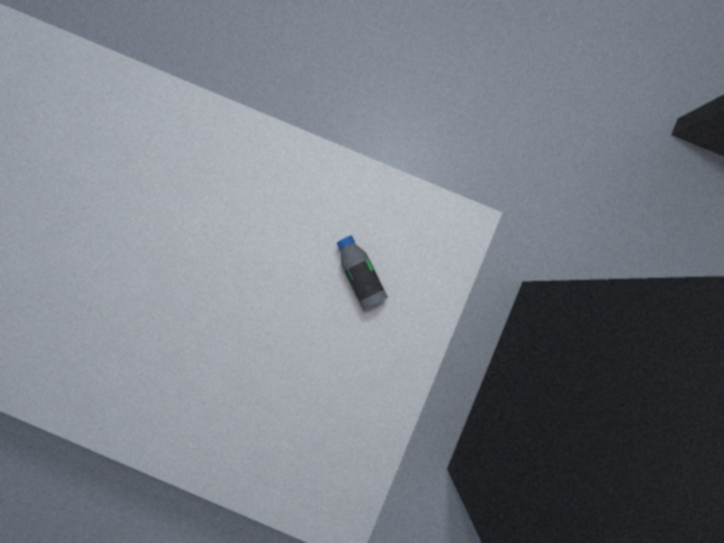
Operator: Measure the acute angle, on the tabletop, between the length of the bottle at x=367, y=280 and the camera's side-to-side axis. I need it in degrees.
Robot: 64
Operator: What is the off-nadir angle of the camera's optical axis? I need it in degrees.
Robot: 2
